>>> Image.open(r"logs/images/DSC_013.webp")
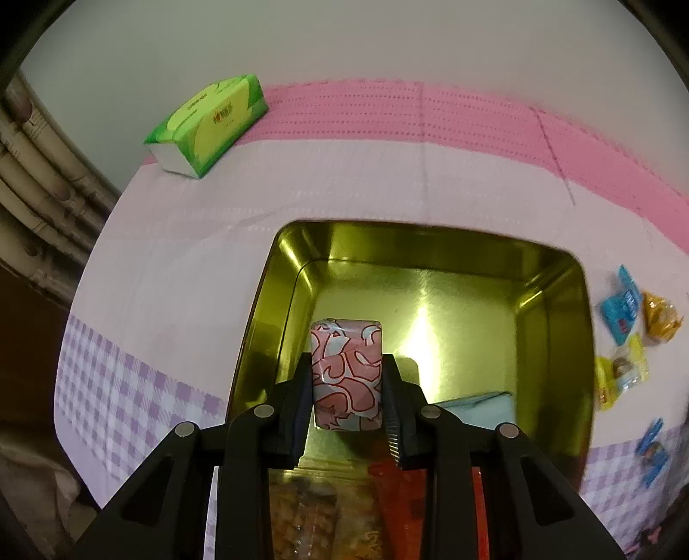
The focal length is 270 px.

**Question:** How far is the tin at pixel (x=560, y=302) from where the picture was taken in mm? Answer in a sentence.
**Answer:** Its depth is about 123 millimeters.

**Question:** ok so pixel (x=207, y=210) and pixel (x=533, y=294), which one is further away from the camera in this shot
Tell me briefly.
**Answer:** Pixel (x=207, y=210), I'd say.

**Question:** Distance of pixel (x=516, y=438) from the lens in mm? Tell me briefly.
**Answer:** 61 millimeters.

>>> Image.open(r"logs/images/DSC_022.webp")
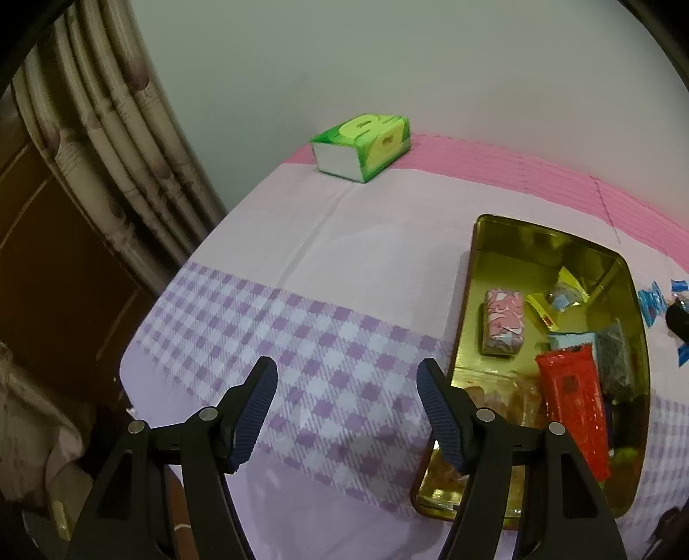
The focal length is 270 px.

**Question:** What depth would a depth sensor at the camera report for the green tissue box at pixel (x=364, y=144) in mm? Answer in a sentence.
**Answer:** The depth is 306 millimeters.

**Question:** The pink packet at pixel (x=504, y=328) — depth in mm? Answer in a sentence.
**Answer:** That's 167 millimeters.

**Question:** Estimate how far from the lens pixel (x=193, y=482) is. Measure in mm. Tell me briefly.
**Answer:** Maybe 44 millimeters.

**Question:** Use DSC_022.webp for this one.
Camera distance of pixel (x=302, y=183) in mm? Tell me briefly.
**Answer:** Maybe 377 millimeters.

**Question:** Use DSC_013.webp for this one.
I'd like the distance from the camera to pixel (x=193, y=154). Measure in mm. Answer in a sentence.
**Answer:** That's 215 millimeters.

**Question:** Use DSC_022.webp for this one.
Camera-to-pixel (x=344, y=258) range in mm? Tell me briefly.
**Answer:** 267 millimeters.

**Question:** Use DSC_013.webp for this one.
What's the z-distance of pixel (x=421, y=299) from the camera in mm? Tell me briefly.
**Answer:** Looks like 158 millimeters.

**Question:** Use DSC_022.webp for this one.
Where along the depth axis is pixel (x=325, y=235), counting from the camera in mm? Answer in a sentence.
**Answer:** I'd estimate 294 millimeters.

